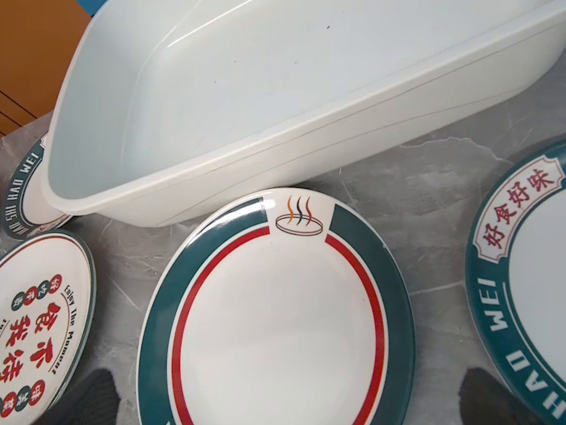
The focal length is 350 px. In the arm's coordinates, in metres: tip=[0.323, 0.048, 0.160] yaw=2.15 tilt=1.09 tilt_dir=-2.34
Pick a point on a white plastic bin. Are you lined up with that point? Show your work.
White plastic bin: at (373, 6)
Going straight down, the gripper lands at: (375, 408)
Offset right in the image ~ 0.047 m
Offset up in the image ~ 0.347 m
Image right, in the arm's axes = (cos(yaw), sin(yaw)) = (cos(2.15), sin(2.15)) = (-0.547, 0.837)
Image up, in the arm's axes = (-sin(yaw), cos(yaw)) = (-0.837, -0.547)
Move = offset right * image right + offset up * image up = 0.047 * (-0.547, 0.837) + 0.347 * (-0.837, -0.547) = (-0.316, -0.150) m
Goal = tip + move = (0.323, 0.048) + (-0.316, -0.150) = (0.007, -0.102) m
Length of the move = sqrt((-0.316)**2 + (-0.150)**2) = 0.350 m
Lined up (within 0.02 m)? 0.350 >= 0.02, so no
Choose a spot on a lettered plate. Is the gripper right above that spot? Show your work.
Lettered plate: at (12, 346)
Going straight down, the gripper lands at: (375, 408)
Offset right in the image ~ -0.355 m
Offset up in the image ~ 0.059 m
Image right, in the arm's axes = (cos(yaw), sin(yaw)) = (cos(2.15), sin(2.15)) = (-0.547, 0.837)
Image up, in the arm's axes = (-sin(yaw), cos(yaw)) = (-0.837, -0.547)
Move = offset right * image right + offset up * image up = -0.355 * (-0.547, 0.837) + 0.059 * (-0.837, -0.547) = (0.145, -0.329) m
Goal = tip + move = (0.323, 0.048) + (0.145, -0.329) = (0.468, -0.281) m
Length of the move = sqrt(0.145**2 + (-0.329)**2) = 0.360 m
Lined up (within 0.02 m)? 0.360 >= 0.02, so no
